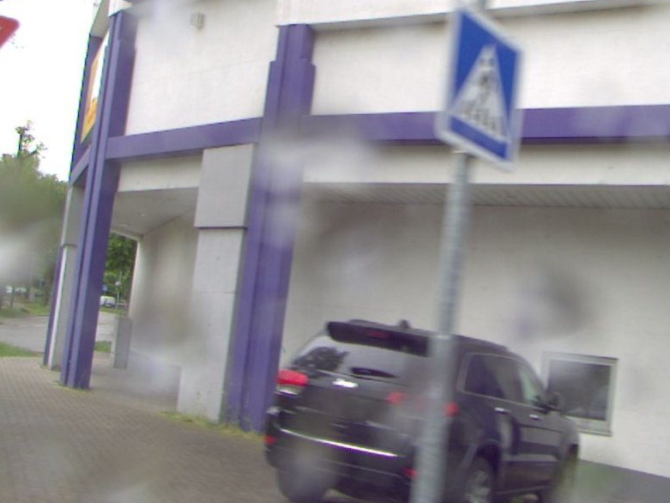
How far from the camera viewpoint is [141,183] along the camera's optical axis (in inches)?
651

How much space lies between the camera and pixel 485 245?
13.8 m

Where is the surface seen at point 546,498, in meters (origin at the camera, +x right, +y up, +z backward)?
(2.41, -2.68, -9.22)

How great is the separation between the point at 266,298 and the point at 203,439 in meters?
2.57

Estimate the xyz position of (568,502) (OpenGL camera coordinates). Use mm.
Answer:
(2745, -2831, -9526)

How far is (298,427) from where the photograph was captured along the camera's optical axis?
23.4ft

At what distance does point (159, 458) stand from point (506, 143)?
5946mm

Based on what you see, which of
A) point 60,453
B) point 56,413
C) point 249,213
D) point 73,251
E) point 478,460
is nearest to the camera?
point 478,460

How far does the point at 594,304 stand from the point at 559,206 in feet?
5.28

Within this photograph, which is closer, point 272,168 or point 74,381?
point 272,168

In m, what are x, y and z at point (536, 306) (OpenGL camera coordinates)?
(3.21, -0.82, -13.21)

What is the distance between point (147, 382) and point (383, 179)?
9546mm

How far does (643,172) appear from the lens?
10895 millimetres

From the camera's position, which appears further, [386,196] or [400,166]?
[386,196]

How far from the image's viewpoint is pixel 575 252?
1305 cm

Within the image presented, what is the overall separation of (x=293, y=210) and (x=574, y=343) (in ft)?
15.8

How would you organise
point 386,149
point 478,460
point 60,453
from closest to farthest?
point 478,460 < point 60,453 < point 386,149

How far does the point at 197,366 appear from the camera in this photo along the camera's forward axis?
1410 cm

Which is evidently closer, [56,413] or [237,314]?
[56,413]

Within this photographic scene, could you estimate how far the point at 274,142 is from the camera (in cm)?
1373

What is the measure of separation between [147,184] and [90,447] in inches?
308

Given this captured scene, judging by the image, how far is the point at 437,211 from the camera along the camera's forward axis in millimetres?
14461

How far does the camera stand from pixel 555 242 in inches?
521
